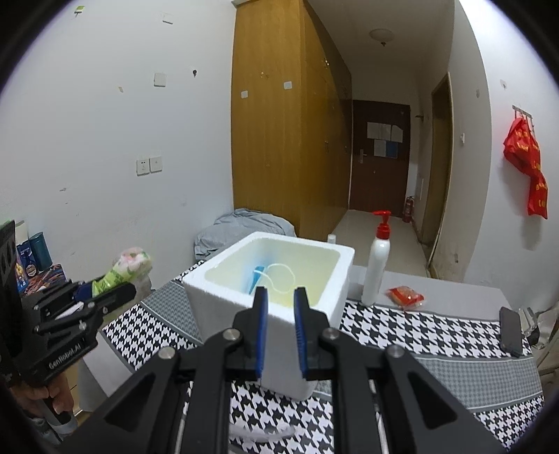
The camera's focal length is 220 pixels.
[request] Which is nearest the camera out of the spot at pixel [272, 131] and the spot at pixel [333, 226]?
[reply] The spot at pixel [272, 131].
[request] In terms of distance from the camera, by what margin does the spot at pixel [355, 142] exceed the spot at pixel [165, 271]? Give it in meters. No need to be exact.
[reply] 2.1 meters.
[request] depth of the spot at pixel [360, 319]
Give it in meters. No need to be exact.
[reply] 0.4 meters.
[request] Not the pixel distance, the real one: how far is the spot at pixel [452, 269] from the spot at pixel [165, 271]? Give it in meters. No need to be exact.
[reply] 2.1 meters.
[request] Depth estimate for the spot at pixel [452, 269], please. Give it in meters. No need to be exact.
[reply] 1.2 meters.
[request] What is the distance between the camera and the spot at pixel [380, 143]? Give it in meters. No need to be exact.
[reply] 3.2 meters.
